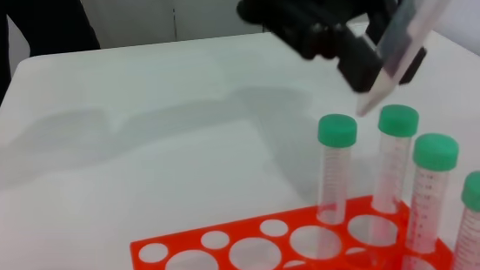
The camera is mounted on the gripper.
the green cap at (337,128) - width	0.021 metres
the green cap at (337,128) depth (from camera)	0.295 metres
